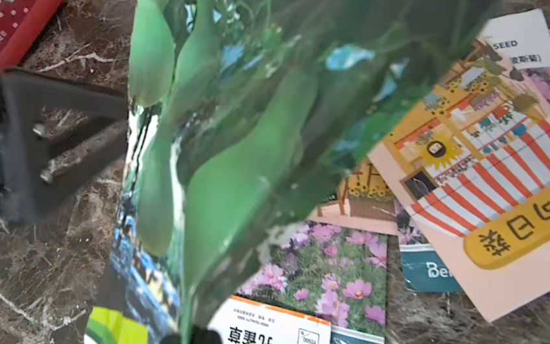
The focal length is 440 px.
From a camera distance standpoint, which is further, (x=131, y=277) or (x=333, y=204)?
(x=333, y=204)

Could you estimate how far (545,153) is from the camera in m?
0.303

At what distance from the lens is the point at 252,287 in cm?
34.4

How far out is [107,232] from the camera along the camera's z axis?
416 mm

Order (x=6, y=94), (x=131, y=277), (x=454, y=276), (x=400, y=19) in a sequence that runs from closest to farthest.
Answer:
(x=400, y=19), (x=131, y=277), (x=6, y=94), (x=454, y=276)

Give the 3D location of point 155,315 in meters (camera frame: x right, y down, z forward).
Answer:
(-0.031, 0.034, 0.113)

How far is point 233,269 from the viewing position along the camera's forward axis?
0.088 meters

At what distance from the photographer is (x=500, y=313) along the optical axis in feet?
0.935

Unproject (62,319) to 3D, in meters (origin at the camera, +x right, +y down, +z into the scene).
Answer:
(-0.204, 0.131, 0.405)

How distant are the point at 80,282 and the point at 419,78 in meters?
0.408

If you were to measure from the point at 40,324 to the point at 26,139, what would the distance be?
0.299 meters

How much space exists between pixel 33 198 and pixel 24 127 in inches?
1.25

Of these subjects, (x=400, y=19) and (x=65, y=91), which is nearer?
(x=400, y=19)

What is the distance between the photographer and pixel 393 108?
85 mm

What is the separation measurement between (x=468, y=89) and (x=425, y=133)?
0.040 metres

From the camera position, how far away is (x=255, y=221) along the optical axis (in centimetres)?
8.6

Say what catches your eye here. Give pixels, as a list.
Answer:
- gourd packet (277, 72)

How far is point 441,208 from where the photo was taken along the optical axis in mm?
314
